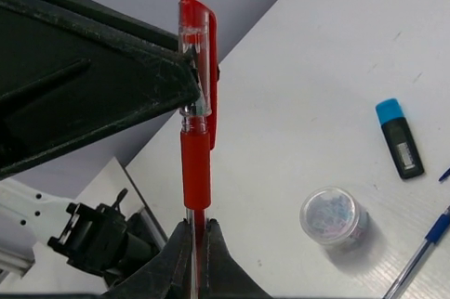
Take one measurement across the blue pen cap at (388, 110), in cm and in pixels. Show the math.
Actual size ≈ 2.5 cm
Endpoints: (378, 114), (399, 106)
Size in the image = √((399 - 378)² + (114 - 106)²) = 22 px
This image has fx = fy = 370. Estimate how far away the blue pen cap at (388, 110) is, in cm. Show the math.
Distance = focal length × actual size / size in the image = 370 × 2.5 / 22 = 42.0 cm
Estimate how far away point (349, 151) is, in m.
0.446
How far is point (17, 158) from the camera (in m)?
0.130
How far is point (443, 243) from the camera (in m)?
0.337
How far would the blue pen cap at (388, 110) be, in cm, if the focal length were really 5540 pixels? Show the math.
Distance = focal length × actual size / size in the image = 5540 × 2.5 / 22 = 629.5 cm
